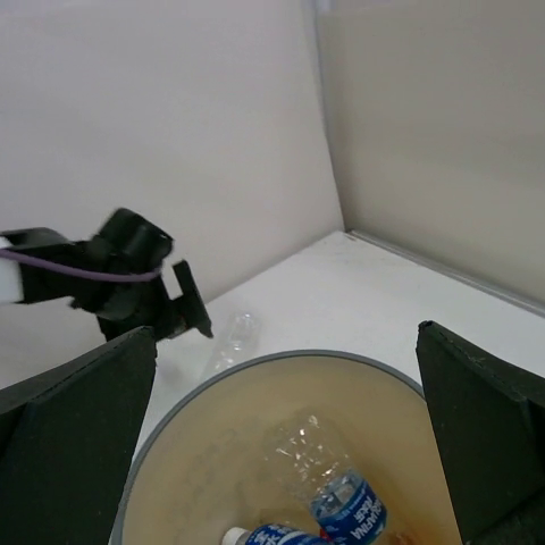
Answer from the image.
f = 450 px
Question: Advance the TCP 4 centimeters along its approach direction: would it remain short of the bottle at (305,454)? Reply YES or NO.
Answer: YES

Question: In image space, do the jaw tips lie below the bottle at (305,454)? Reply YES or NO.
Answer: NO

